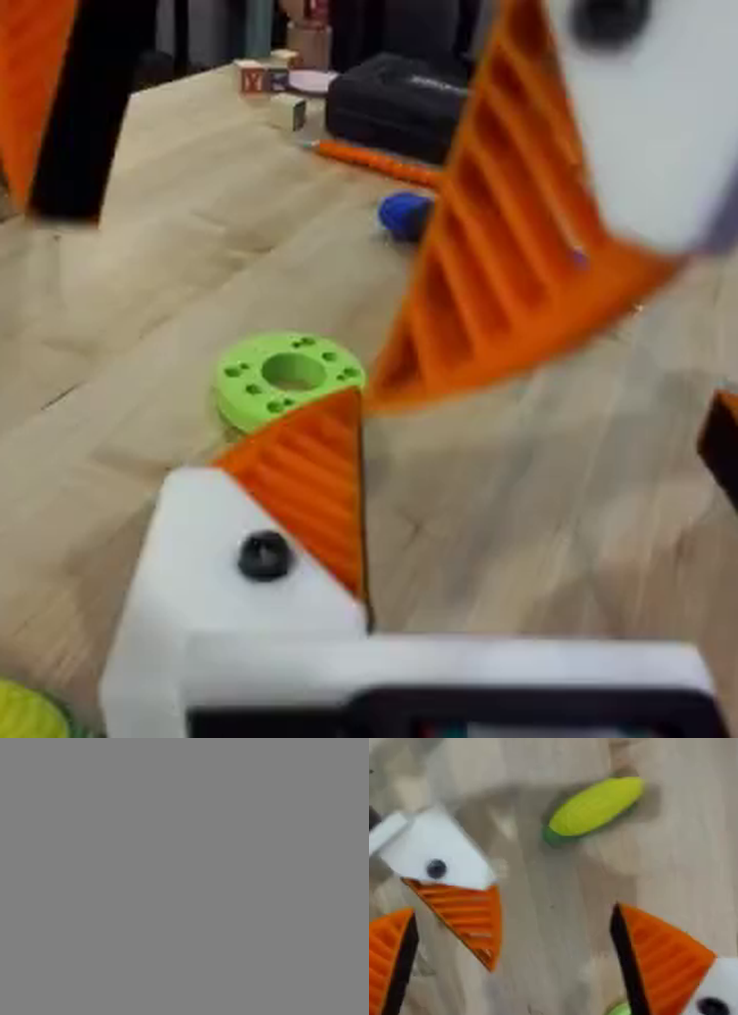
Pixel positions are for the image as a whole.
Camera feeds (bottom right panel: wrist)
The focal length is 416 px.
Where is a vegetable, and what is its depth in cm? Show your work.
Pixel: (593, 807)
Edge pixels: (542, 835), (643, 781)
Apparent size = √((643 - 542)² + (835 - 781)²) = 115 px
Real size ≈ 9.5 cm
Distance from the camera = focal length × real size / apparent size = 416 × 9.5 / 115 = 34.4 cm
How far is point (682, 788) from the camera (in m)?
0.366
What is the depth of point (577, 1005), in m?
0.420
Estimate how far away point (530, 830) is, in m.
0.380
